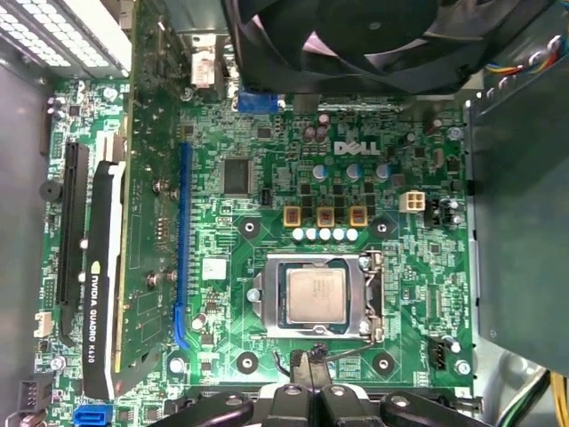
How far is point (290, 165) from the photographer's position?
20.5 centimetres

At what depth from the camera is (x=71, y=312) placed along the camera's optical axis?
0.618 ft

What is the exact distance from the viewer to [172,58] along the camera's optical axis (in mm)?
178

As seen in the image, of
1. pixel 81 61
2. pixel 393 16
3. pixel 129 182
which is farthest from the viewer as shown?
pixel 81 61

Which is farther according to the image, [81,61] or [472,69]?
[81,61]

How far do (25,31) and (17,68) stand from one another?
0.03 meters

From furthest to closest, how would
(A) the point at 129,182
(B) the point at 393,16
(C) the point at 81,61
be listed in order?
1. (C) the point at 81,61
2. (A) the point at 129,182
3. (B) the point at 393,16

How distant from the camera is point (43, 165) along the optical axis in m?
0.20

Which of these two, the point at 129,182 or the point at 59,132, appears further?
the point at 59,132

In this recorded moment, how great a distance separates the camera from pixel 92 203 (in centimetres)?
13.2

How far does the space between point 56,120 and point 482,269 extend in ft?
0.87

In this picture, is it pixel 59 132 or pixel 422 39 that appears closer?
pixel 422 39

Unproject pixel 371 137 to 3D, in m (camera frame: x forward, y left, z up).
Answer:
(0.206, -0.052, 0.047)

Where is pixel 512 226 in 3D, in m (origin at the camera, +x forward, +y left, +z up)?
(0.175, -0.115, -0.004)

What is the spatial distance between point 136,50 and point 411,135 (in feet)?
0.47

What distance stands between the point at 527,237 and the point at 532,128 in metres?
0.05

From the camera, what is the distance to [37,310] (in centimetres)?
19.6

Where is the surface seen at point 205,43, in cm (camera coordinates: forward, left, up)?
(18.1, 4.0, 9.0)

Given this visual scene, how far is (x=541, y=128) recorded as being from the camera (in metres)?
0.15

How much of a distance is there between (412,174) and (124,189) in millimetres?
153

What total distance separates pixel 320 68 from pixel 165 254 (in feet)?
0.36

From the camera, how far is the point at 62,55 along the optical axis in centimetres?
18.6

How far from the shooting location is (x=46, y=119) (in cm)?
20.5
